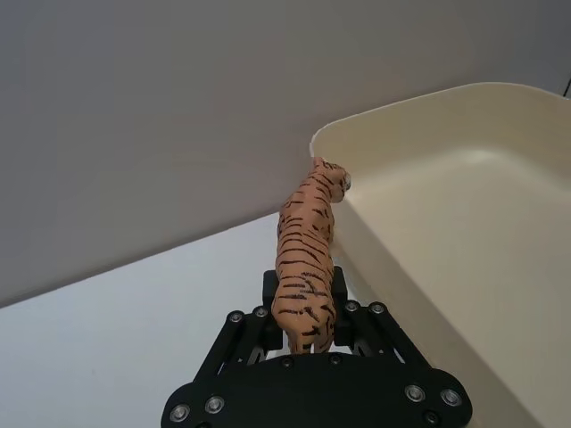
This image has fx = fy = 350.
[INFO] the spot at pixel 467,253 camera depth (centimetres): 29.4
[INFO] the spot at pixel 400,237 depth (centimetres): 30.6
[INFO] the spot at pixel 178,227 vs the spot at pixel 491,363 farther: spot at pixel 178,227
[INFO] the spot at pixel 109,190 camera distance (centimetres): 26.5
